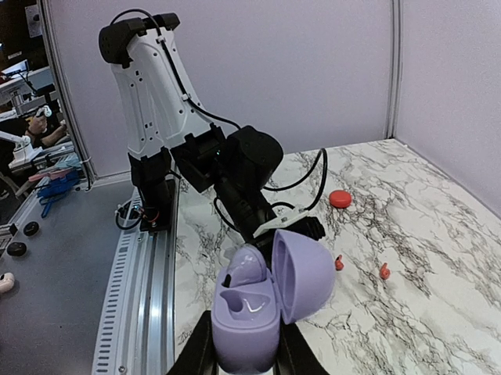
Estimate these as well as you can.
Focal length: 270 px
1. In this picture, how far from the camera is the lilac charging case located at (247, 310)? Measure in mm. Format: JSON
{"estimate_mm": 76}
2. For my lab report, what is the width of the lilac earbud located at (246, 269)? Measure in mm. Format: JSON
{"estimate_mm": 13}
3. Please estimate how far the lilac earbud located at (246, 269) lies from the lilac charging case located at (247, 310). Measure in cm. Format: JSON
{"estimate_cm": 1.6}
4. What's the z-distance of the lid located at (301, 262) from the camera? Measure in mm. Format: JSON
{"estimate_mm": 75}
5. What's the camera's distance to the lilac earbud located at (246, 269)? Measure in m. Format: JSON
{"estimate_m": 0.089}
